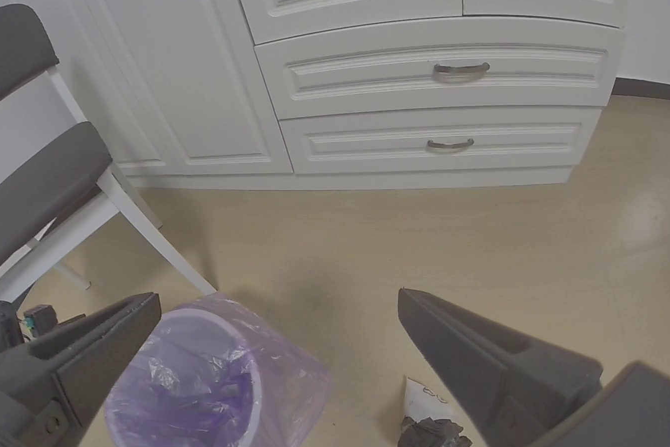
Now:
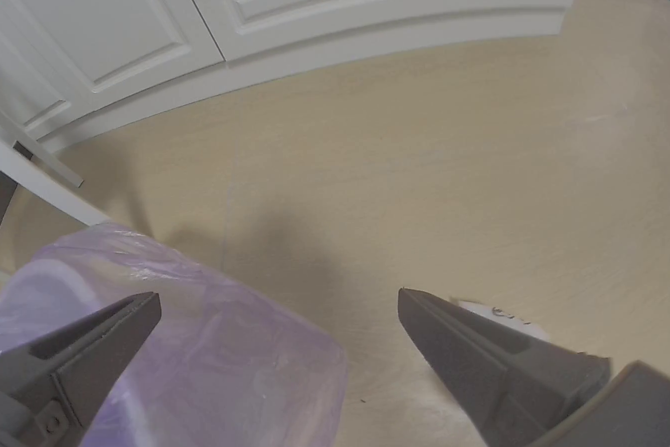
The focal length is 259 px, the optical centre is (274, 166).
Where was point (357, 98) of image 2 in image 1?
[382, 225]
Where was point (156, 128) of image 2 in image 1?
[231, 203]
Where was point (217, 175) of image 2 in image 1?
[273, 258]
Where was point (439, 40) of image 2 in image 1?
[457, 185]
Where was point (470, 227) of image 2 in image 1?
hidden
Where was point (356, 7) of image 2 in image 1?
[396, 159]
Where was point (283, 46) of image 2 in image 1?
[338, 173]
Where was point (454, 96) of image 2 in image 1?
[453, 238]
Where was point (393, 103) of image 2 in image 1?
[407, 235]
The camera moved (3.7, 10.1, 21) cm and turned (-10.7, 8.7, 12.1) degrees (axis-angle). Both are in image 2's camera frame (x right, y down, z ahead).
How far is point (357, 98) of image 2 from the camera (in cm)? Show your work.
In image 1: (382, 225)
Lens distortion: too large to triangulate
Estimated depth ≈ 45.3 cm
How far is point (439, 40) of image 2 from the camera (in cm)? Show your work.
In image 1: (457, 185)
Lens distortion: too large to triangulate
Estimated depth ≈ 45.4 cm
